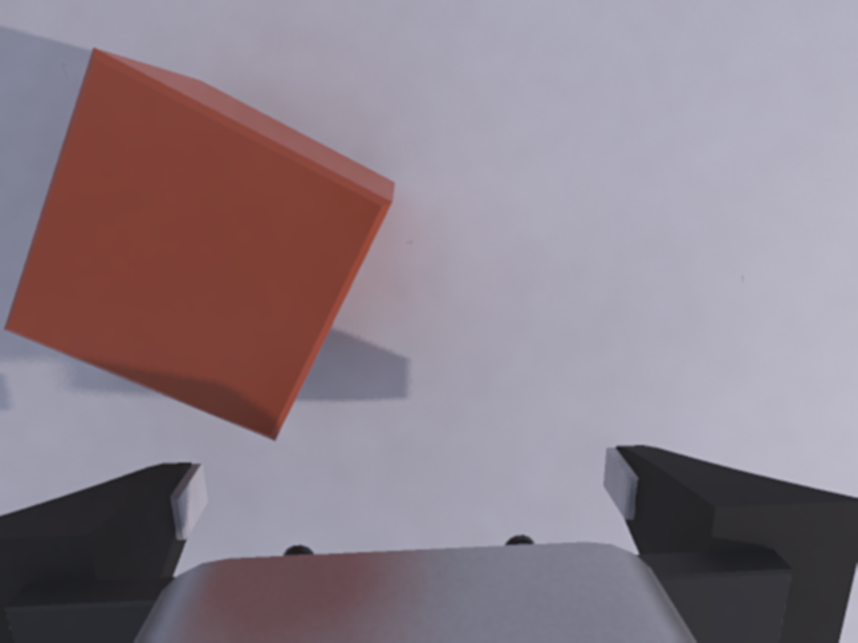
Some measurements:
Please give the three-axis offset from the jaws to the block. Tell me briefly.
The move is 3.6 centimetres to the left, 5.9 centimetres up and 2.3 centimetres back.
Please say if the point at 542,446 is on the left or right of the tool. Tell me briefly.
Right!
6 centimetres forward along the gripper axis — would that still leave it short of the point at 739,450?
No.
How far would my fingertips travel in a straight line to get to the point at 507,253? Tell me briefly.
6.4 centimetres from the fingertips.
